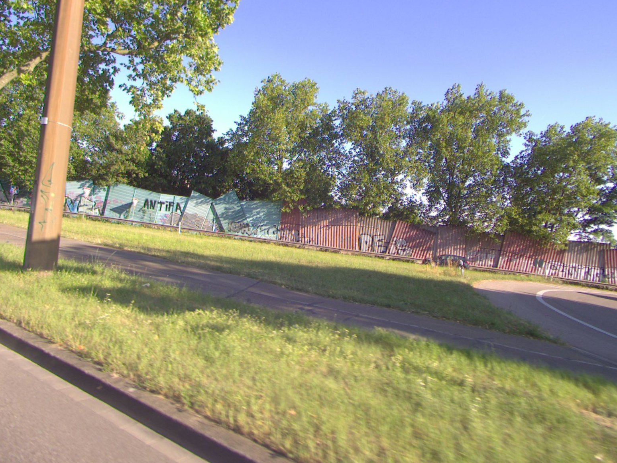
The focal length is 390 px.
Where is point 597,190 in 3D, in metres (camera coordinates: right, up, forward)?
(29.07, 3.99, 39.06)

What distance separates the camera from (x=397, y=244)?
4296 cm

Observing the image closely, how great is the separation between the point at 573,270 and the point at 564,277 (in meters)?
1.16

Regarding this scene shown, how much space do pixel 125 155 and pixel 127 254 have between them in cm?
3971

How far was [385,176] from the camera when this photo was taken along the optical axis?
4191cm

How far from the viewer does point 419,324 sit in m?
8.56

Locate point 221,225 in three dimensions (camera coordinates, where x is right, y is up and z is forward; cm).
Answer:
(-1003, 71, 4536)

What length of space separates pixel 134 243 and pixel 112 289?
1240cm

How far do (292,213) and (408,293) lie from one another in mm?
32084

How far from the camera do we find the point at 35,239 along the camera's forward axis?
7.10 meters

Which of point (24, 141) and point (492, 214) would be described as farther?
point (24, 141)

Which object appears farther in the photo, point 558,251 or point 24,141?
point 24,141

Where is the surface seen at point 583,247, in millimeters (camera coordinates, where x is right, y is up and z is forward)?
(29308, -1587, 41307)

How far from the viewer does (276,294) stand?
993cm

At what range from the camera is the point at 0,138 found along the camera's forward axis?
1800 inches

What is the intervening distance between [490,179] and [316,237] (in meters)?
19.8

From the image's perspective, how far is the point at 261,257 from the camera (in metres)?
20.0

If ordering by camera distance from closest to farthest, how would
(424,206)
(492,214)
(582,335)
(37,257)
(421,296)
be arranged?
(37,257)
(582,335)
(421,296)
(492,214)
(424,206)

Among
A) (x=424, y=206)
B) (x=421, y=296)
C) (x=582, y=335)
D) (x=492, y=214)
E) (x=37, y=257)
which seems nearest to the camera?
(x=37, y=257)

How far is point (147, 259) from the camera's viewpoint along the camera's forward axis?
13531mm

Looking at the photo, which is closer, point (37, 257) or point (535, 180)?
point (37, 257)

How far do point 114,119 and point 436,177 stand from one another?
39.8 m

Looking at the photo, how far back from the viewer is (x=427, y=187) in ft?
144
